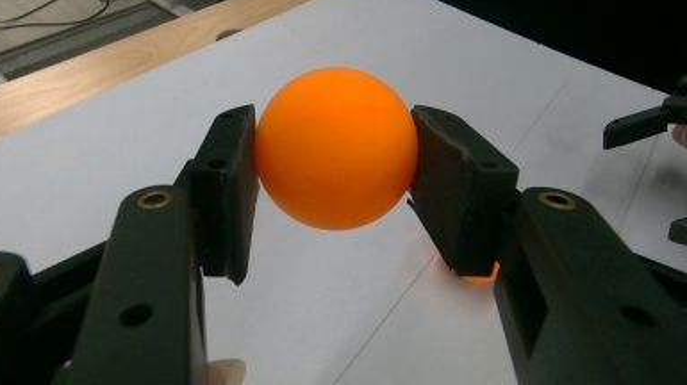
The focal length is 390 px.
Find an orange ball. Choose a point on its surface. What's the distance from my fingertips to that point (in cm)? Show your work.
Where the fingertips would meet: pixel (325, 154), depth ≈ 10.8 cm
Orange ball: pixel (336, 131), depth ≈ 9.5 cm
Ahead = object depth - fingertip depth = 9.5 - 10.8 = -1.3 cm
Right of the fingertips ≈ 0.2 cm
Down from the fingertips ≈ -0.5 cm
Total distance = sqrt(ahead^2 + right^2 + down^2) = sqrt((-1.3)^2 + 0.2^2 + (-0.5)^2) = 1.4 cm
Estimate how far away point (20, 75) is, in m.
1.390
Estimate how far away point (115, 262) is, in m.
0.060
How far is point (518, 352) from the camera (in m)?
0.072
